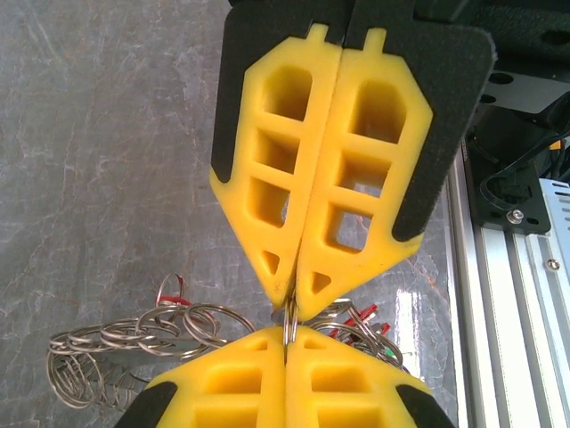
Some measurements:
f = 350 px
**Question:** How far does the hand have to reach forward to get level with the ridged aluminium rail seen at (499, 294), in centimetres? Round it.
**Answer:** 17cm forward.

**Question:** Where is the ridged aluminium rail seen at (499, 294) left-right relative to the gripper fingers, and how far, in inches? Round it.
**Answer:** Approximately 7in to the right.

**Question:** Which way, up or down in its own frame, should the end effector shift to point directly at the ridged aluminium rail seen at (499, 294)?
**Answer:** It's down.

